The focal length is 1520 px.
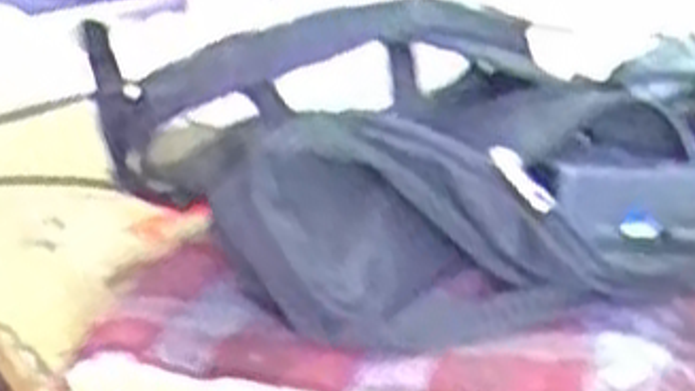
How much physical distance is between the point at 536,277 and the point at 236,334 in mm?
129

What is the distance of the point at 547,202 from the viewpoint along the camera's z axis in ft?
2.090

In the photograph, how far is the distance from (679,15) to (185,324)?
3.230 feet

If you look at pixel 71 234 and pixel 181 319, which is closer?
pixel 181 319

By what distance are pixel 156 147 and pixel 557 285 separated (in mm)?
207

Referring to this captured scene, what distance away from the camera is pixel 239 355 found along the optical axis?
2.062ft

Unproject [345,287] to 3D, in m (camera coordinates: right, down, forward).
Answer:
(-0.001, 0.037, 0.612)

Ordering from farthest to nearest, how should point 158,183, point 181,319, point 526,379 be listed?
point 158,183 > point 181,319 > point 526,379

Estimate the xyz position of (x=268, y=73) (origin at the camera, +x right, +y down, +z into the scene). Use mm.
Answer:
(-35, -55, 685)

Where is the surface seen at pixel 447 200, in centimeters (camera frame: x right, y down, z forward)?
(4.0, 0.2, 63.1)

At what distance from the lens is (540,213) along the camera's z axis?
0.636 m

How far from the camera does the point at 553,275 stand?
0.654m

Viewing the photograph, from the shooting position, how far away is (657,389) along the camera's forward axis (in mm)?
572

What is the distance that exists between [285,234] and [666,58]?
209 millimetres

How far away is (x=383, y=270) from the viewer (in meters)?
0.620

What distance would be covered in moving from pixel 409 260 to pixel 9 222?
28.9 centimetres

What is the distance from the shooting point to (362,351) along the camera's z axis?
0.631 meters

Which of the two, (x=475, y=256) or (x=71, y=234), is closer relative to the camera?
(x=475, y=256)

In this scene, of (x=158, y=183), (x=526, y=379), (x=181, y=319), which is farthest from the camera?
(x=158, y=183)

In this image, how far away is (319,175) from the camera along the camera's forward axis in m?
0.611

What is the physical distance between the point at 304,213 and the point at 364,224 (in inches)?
1.01

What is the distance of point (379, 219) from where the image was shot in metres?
0.618
